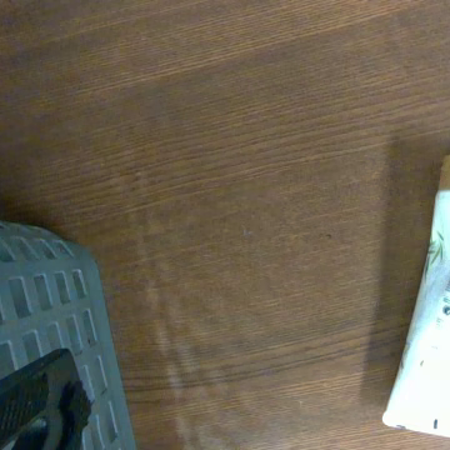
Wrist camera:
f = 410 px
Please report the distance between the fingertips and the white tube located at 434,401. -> approx. 26.3 centimeters
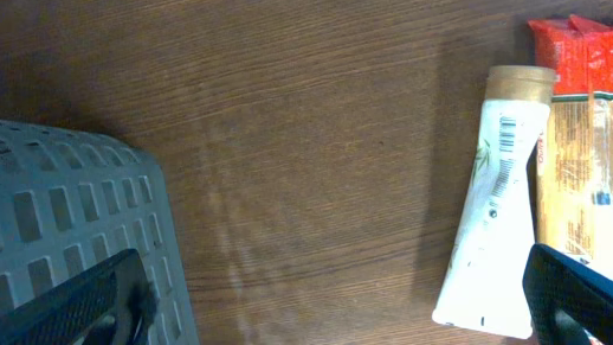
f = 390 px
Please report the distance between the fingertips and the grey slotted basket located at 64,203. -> approx. 20.0 centimeters
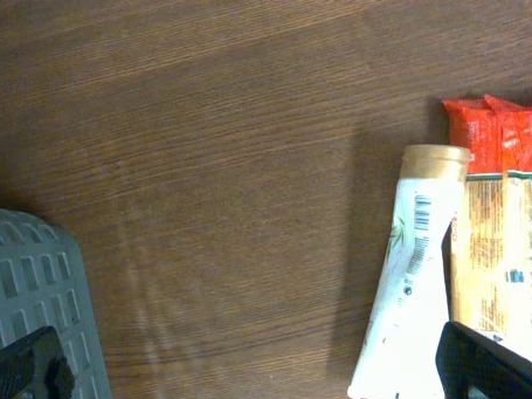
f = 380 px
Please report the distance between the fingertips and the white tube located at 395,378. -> approx. 26.4 centimeters
